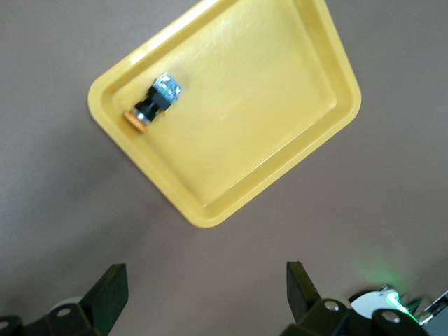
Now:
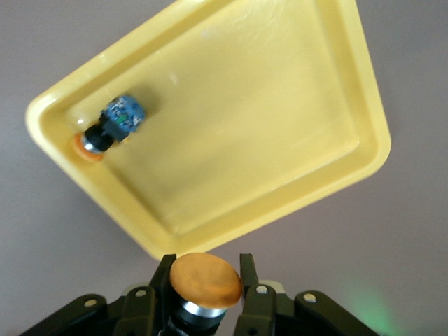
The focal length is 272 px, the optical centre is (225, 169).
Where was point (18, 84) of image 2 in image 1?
[75, 73]
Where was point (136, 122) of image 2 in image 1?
[177, 92]
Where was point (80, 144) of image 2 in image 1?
[133, 115]
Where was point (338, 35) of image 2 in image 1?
[312, 18]
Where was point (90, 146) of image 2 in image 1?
[142, 116]
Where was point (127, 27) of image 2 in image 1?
[165, 22]
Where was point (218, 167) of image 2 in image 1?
[237, 133]
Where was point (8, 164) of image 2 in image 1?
[58, 151]
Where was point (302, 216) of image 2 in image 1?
[306, 170]
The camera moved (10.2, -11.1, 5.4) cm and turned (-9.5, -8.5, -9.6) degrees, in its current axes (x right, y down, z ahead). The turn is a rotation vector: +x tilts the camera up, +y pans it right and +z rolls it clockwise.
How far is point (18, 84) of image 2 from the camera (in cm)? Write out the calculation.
Match in image 1: (75, 73)
Lens distortion: small
Corrected for the turn = (75, 73) rotated by (9.5, 8.5, 9.6) degrees = (136, 6)
Disparity in x = 136 − 18 = 118 px
Pixels from centre = 136 − 225 = -89 px
Depth = (focal length × move right − pixels from centre × move ahead) / disparity = (272 × 10.2 − (-89) × 5.4) / 118 = (2774.4 − (-480.6)) / 118 = 3255 / 118 = 27.6 cm
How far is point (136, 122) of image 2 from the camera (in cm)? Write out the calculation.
Match in image 1: (177, 92)
Lens distortion: small
Corrected for the turn = (177, 92) rotated by (9.5, 8.5, 9.6) degrees = (234, 38)
Disparity in x = 234 − 136 = 98 px
Pixels from centre = 234 − 225 = 9 px
Depth = (focal length × move right − pixels from centre × move ahead) / disparity = (272 × 10.2 − 9 × 5.4) / 98 = (2774.4 − 48.6) / 98 = 2725.8 / 98 = 27.8 cm
